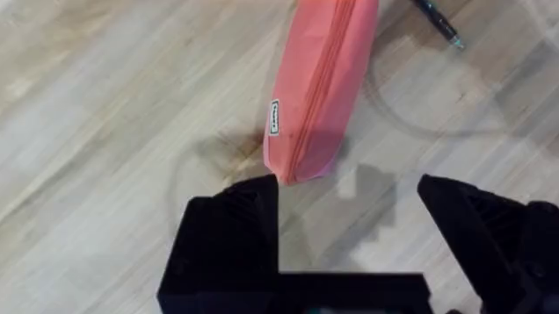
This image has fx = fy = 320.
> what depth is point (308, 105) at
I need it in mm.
It's about 282 mm away.
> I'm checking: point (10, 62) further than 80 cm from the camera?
nope
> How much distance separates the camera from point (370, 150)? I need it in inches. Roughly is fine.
Close to 15 in.
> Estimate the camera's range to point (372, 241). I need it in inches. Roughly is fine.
Roughly 14 in.
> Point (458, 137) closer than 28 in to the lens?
yep
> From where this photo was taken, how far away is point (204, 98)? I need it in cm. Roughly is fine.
Its depth is about 37 cm.
